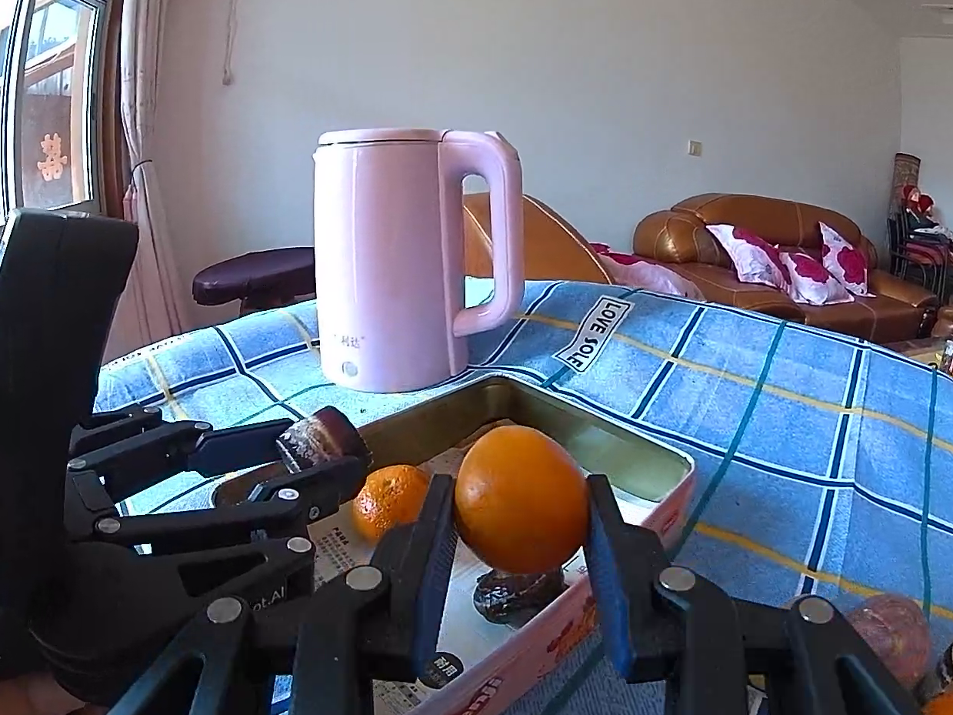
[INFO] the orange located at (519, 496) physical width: 3 cm
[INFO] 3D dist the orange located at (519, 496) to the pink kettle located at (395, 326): 29 cm
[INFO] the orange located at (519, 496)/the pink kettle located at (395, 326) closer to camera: The orange
